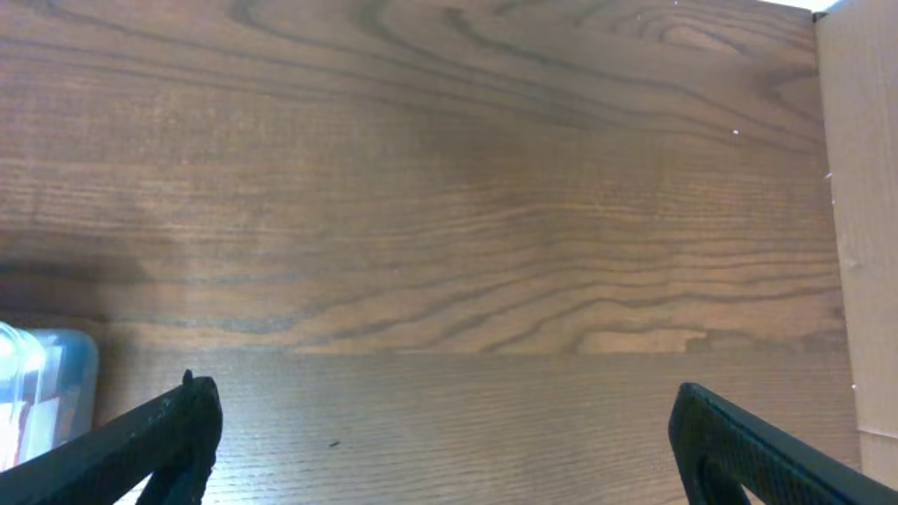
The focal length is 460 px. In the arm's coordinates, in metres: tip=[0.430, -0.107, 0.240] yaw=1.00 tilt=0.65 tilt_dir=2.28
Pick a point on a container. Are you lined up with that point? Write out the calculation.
Container: pixel (41, 368)
Where the gripper would land if lowered straight down: (374, 359)
Error right in the picture ≈ -0.179 m
Error up in the picture ≈ -0.002 m
Picture right, in the arm's axes = (cos(yaw), sin(yaw)) = (cos(1.00), sin(1.00)) = (0.540, 0.841)
Picture up, in the arm's axes = (-sin(yaw), cos(yaw)) = (-0.841, 0.540)
Move = error right * picture right + error up * picture up = -0.179 * (0.540, 0.841) + (-0.002) * (-0.841, 0.540) = (-0.095, -0.152) m
Goal = tip + move = (0.430, -0.107) + (-0.095, -0.152) = (0.335, -0.259) m
Distance to move = sqrt((-0.095)^2 + (-0.152)^2) = 0.179 m
Lined up (within 0.02 m)? 0.179 >= 0.02, so no
